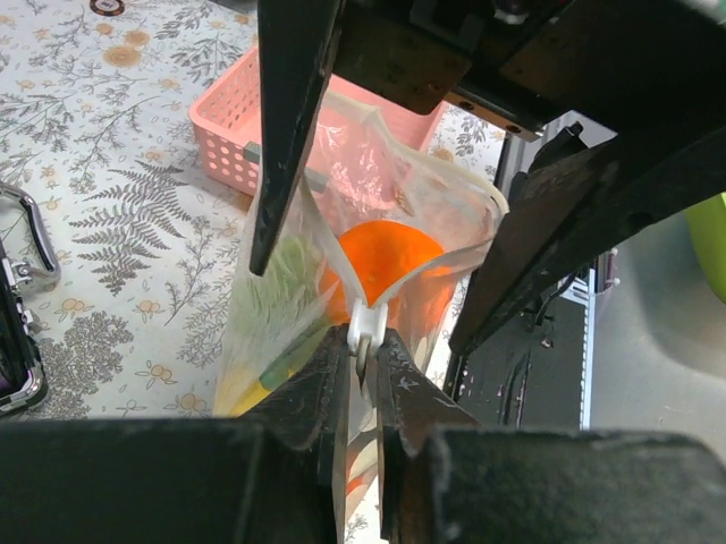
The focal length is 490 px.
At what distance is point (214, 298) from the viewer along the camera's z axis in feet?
1.445

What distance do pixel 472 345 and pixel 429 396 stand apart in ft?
0.276

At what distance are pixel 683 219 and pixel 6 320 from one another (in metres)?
0.758

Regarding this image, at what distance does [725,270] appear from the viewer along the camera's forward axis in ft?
1.813

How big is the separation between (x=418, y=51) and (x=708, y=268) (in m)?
0.600

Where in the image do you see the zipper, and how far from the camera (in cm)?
(363, 331), 12.7 cm

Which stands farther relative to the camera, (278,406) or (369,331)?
(369,331)

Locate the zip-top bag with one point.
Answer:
(397, 204)

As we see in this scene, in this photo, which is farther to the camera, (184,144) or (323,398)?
(184,144)

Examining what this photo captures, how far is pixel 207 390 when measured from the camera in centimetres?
39.6

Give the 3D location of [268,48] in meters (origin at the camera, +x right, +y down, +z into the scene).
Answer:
(-0.023, -0.054, 0.118)

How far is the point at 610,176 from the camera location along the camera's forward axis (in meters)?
0.129

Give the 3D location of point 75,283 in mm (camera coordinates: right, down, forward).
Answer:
(-247, 10, 420)

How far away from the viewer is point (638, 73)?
11.5 cm

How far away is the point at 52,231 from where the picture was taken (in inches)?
17.37

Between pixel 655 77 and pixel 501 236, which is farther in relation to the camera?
pixel 501 236

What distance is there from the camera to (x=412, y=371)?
0.353 ft

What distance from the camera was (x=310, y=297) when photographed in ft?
0.589

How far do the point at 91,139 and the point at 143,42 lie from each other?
0.176 meters
